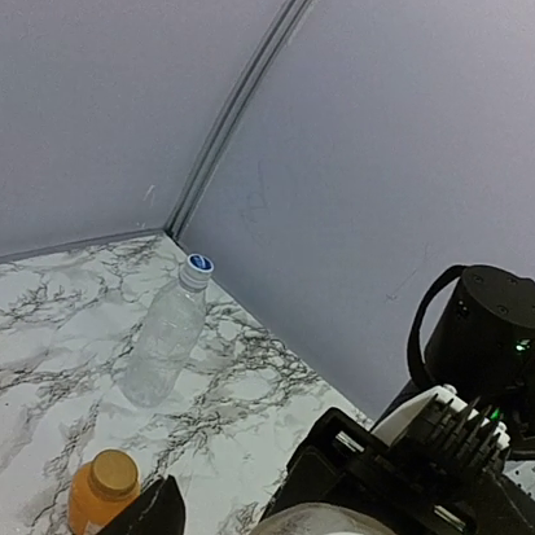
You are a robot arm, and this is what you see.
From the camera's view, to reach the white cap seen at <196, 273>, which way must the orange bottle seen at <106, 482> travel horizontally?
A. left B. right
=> B
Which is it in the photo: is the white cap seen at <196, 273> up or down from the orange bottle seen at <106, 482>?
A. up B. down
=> A
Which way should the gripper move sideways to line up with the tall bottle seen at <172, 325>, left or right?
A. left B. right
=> A
